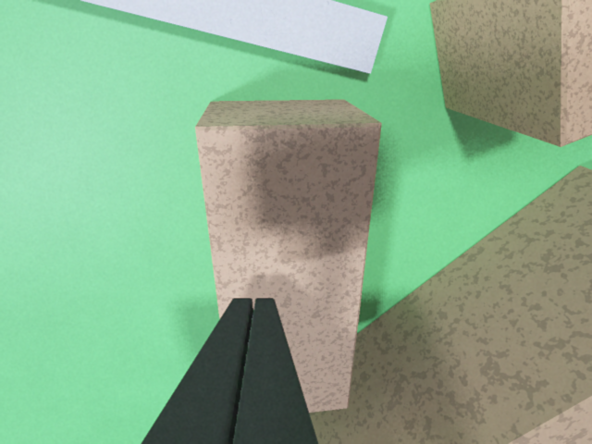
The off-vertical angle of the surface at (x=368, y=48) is 90°.
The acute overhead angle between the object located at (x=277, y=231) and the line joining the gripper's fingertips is 90°.
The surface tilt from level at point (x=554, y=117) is 90°.
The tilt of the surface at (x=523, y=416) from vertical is 0°.
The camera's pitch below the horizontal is 61°.
